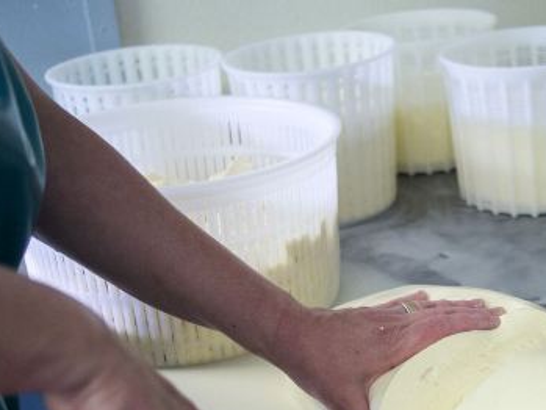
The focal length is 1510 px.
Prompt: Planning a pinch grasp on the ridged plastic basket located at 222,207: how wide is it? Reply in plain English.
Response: Somewhere near 0.30 m.

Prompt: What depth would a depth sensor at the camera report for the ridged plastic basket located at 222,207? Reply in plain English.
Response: Roughly 1.38 m.

